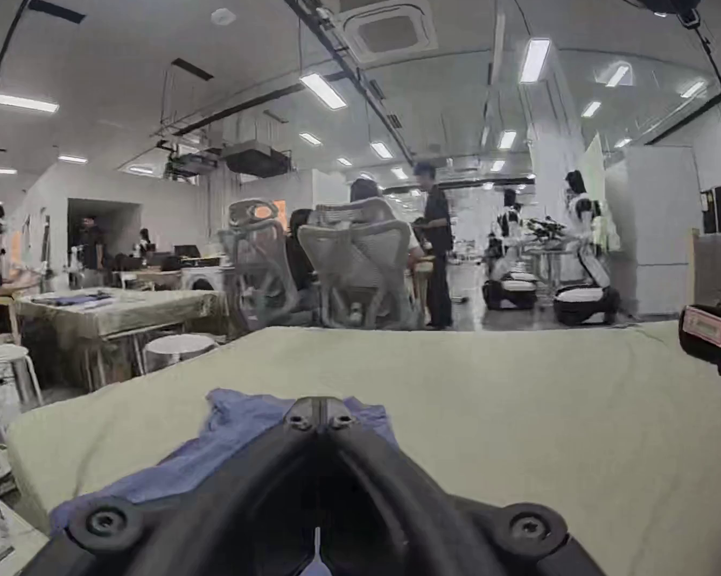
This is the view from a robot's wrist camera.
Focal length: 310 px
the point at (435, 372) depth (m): 0.78
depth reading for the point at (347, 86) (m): 5.80
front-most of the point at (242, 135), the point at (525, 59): point at (525, 59)
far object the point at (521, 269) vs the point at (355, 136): point at (355, 136)
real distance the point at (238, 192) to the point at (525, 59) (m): 7.35
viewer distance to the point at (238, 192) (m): 7.66
